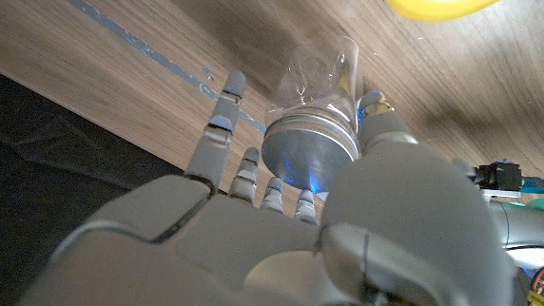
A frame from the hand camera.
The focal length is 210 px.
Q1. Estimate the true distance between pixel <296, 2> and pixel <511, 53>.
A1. approximately 24.1 centimetres

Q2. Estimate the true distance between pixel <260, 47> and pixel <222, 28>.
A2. approximately 4.8 centimetres

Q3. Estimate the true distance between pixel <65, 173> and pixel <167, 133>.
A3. approximately 19.8 centimetres

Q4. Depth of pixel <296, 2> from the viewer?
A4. approximately 22.5 centimetres

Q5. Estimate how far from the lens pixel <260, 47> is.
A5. approximately 26.4 centimetres

